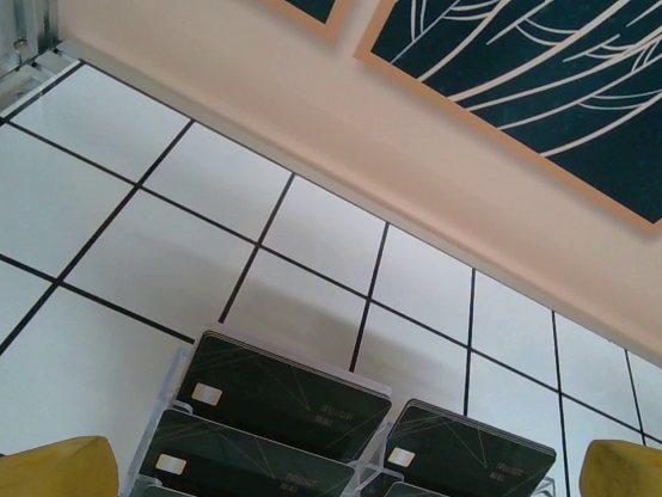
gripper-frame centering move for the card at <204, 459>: 0.059 metres left and 0.079 metres down
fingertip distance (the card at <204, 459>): 0.124 metres
